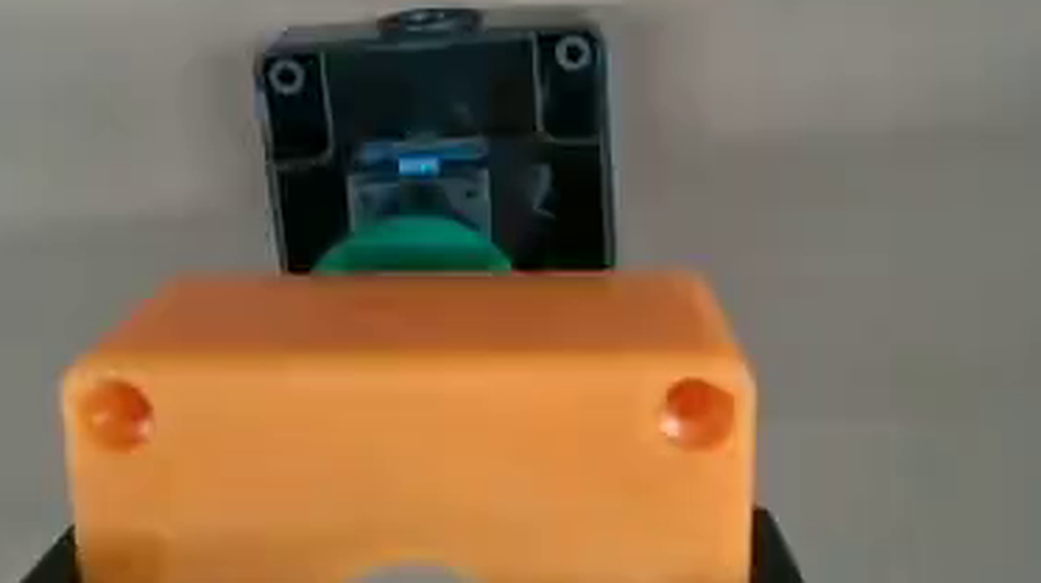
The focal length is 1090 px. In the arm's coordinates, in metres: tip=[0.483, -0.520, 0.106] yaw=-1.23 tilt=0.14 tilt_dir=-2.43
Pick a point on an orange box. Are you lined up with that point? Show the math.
Orange box: pixel (280, 436)
Spot straight below the gripper: (435, 530)
Error right in the picture ≈ -0.015 m
Error up in the picture ≈ 0.032 m
Picture right, in the arm's axes = (cos(yaw), sin(yaw)) = (cos(-1.23), sin(-1.23)) = (0.334, -0.942)
Picture up, in the arm's axes = (-sin(yaw), cos(yaw)) = (0.942, 0.334)
Move = error right × picture right + error up × picture up = -0.015 × (0.334, -0.942) + 0.032 × (0.942, 0.334) = (0.025, 0.025) m
Goal = tip + move = (0.483, -0.520) + (0.025, 0.025) = (0.508, -0.495) m
Distance to move = √(0.025² + 0.025²) = 0.035 m
Lined up (within 0.02 m)? 0.035 ≥ 0.02, so no
